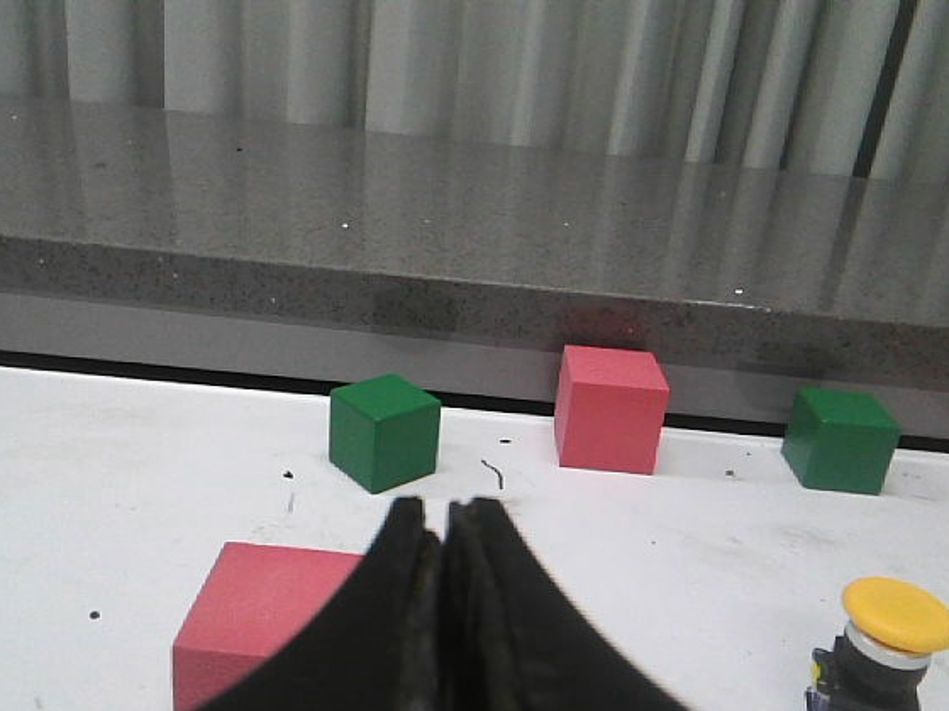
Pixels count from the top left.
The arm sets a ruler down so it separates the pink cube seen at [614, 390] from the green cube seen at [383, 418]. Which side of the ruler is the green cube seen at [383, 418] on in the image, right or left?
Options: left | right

left

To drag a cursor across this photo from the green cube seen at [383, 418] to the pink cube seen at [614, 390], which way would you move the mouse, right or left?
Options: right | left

right

